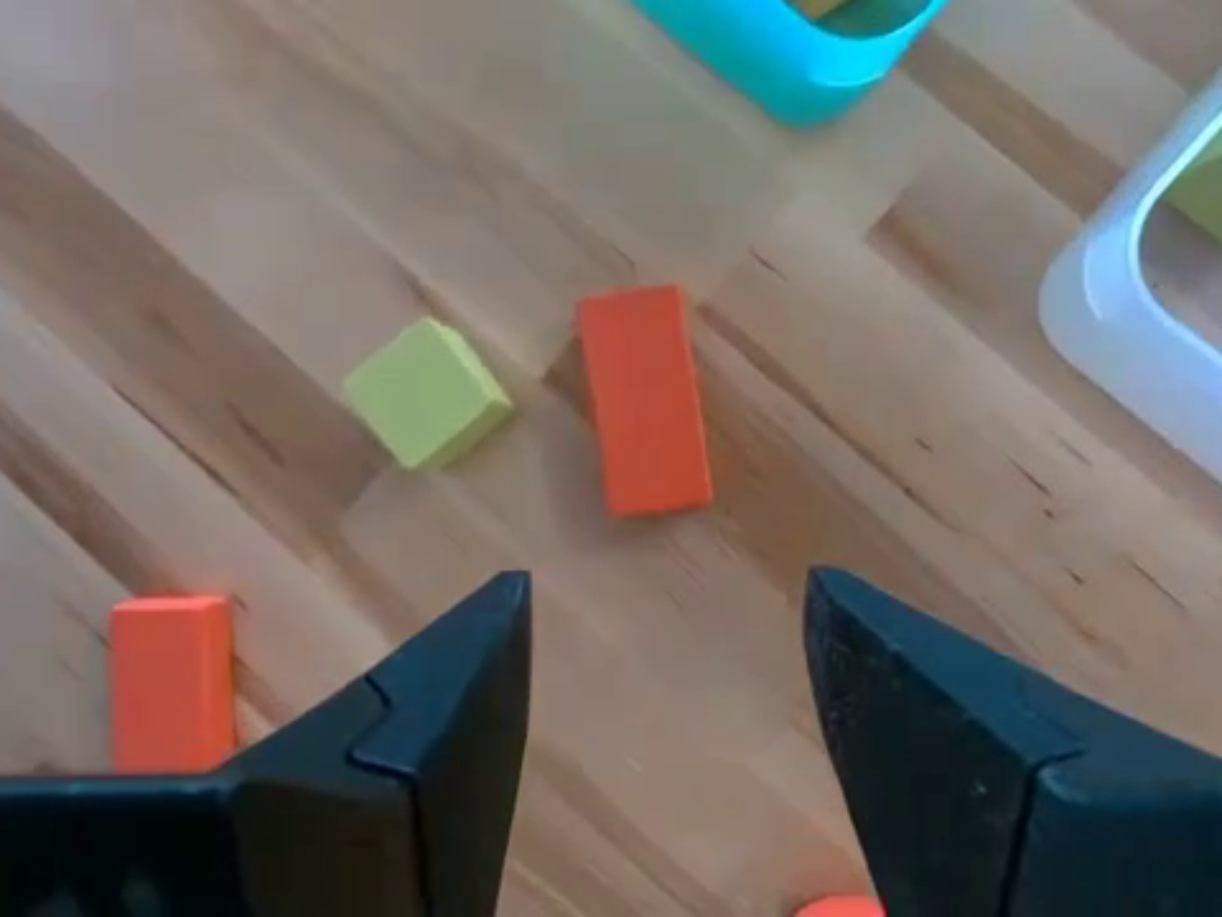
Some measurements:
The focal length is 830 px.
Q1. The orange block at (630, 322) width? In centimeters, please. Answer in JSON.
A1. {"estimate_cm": 2.9}

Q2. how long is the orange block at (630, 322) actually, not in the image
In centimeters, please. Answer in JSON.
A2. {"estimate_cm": 6.1}

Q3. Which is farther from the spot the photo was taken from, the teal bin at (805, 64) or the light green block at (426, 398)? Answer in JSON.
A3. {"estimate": "light green block"}

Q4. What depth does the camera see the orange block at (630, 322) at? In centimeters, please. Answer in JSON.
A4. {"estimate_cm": 22.7}

